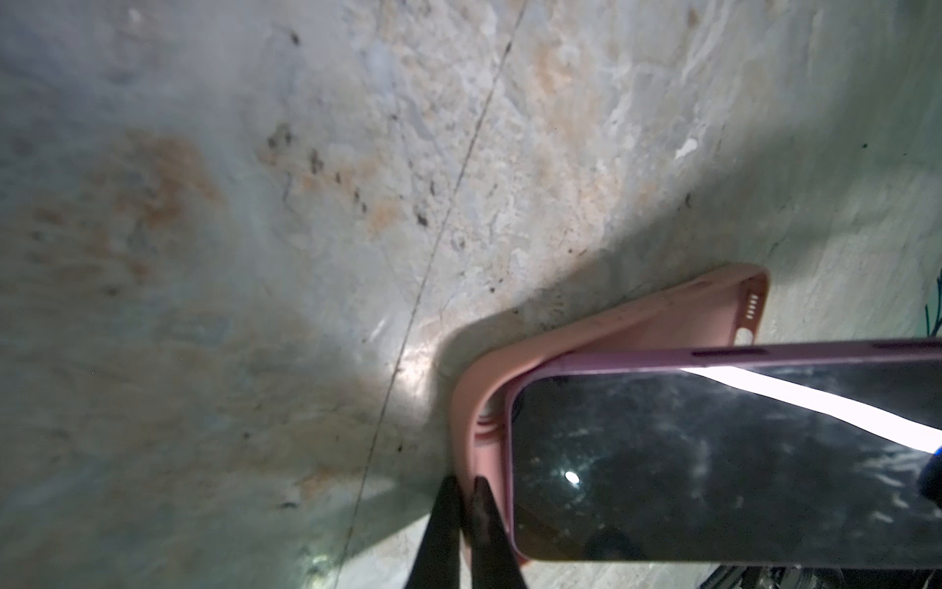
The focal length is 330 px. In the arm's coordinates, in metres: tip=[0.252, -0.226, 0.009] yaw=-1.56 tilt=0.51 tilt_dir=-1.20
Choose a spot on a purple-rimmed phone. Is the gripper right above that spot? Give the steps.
Purple-rimmed phone: pixel (731, 455)
Where the gripper would land: (454, 483)
Offset right in the picture ≈ 0.067 m
Offset up in the picture ≈ 0.011 m
Picture right, in the arm's axes = (cos(yaw), sin(yaw)) = (cos(-1.56), sin(-1.56)) = (0.011, -1.000)
Picture up, in the arm's axes = (-sin(yaw), cos(yaw)) = (1.000, 0.011)
Move = offset right · picture right + offset up · picture up = 0.067 · (0.011, -1.000) + 0.011 · (1.000, 0.011) = (0.012, -0.067) m
New position = tip + move = (0.252, -0.226) + (0.012, -0.067) = (0.264, -0.293) m
Length of the move = √(0.012² + (-0.067)²) = 0.068 m
Lined up (within 0.02 m)? 0.068 ≥ 0.02, so no
